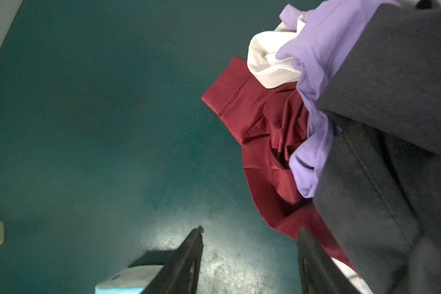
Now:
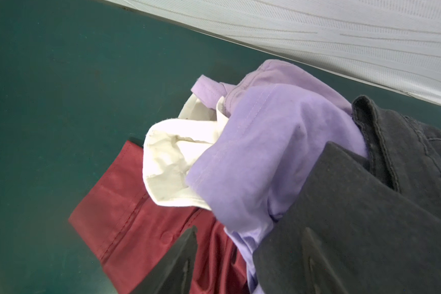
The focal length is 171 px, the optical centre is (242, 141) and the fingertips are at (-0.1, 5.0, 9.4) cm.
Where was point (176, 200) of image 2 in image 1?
[267, 69]
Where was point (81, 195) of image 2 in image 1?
[207, 86]
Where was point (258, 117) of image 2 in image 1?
[328, 16]
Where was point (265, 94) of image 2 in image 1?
[334, 4]
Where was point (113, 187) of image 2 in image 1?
[225, 81]
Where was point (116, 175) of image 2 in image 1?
[227, 75]
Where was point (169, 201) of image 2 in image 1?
[263, 71]
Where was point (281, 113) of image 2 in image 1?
[346, 8]
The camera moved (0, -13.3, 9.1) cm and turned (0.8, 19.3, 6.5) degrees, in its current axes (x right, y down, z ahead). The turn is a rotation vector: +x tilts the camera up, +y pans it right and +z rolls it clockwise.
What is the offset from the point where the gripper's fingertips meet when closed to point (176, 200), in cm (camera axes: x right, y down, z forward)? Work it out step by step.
Same point in image 1: (267, 69)
Lens distortion: small, but non-square pixels can throw off triangulation
Depth by eye ≈ 13.7 cm
Right of the camera ≈ -5.3 cm
Down from the camera ≈ 4.4 cm
Offset = (right, down, depth) − fingertips = (-5.3, 4.4, 13.7) − (-0.1, 5.0, 9.4) = (-5.2, -0.6, 4.3) cm
Would the fingertips close on that exact spot? no
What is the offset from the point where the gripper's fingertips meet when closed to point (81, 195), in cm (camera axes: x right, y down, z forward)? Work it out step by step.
Same point in image 1: (207, 86)
Lens distortion: small, but non-square pixels can throw off triangulation
Depth by eye ≈ 18.8 cm
Right of the camera ≈ -17.8 cm
Down from the camera ≈ 5.6 cm
Offset = (right, down, depth) − fingertips = (-17.8, 5.6, 18.8) − (-0.1, 5.0, 9.4) = (-17.7, 0.6, 9.4) cm
Would the fingertips close on that exact spot? no
